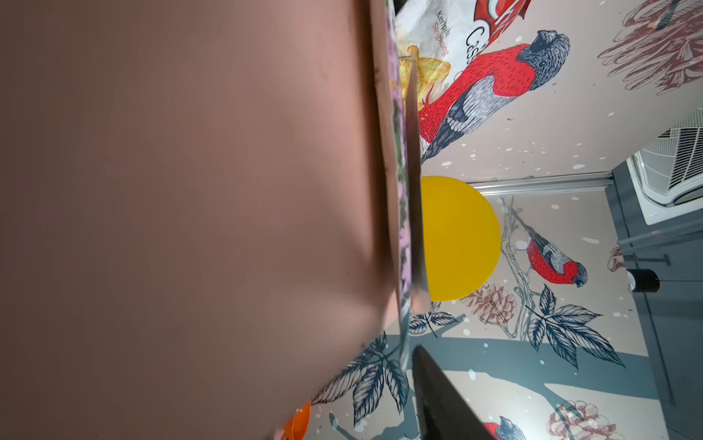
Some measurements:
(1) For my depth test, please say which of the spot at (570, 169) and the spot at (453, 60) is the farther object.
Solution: spot at (570, 169)
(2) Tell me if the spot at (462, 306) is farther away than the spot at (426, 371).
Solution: Yes.
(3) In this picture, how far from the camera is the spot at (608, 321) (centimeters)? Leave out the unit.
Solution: 63.0
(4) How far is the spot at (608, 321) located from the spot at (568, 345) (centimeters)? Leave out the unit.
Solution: 11.2
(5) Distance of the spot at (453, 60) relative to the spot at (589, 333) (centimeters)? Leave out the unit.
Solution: 77.5
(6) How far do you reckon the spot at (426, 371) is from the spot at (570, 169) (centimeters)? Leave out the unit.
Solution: 87.2
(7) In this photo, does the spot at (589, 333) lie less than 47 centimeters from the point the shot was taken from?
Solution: No.
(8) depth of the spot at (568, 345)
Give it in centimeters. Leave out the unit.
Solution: 64.4
